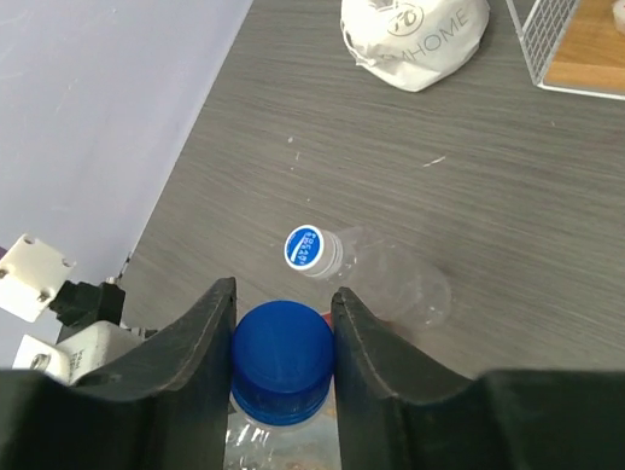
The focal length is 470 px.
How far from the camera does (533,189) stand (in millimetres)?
433

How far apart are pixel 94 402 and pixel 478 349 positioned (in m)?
0.422

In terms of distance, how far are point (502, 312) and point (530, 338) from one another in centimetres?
3.1

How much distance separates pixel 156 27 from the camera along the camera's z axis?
0.730 meters

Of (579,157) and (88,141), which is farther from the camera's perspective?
(88,141)

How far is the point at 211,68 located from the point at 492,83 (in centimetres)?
49.6

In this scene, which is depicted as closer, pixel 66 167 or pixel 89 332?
pixel 89 332

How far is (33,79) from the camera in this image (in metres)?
0.635

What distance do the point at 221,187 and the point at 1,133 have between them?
31.0 centimetres

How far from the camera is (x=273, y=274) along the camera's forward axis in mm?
576

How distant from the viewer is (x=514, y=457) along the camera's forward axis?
0.035 metres

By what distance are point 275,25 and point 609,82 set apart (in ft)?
1.532

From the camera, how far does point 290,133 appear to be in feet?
2.060

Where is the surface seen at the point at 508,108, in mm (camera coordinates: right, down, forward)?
(191, -124, 468)

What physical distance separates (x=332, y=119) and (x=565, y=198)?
0.938 feet

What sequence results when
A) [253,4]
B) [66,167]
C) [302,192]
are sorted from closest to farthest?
[302,192], [66,167], [253,4]

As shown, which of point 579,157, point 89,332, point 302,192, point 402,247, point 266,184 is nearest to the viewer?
point 89,332

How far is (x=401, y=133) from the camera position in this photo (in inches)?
20.87

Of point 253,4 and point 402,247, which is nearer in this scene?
point 402,247

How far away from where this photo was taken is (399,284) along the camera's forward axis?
0.346 metres

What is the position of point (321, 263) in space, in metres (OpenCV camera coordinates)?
(0.005, 0.018, 0.288)

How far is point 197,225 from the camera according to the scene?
0.682 metres

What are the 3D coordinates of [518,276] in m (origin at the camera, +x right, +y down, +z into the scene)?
(0.180, 0.036, 0.420)
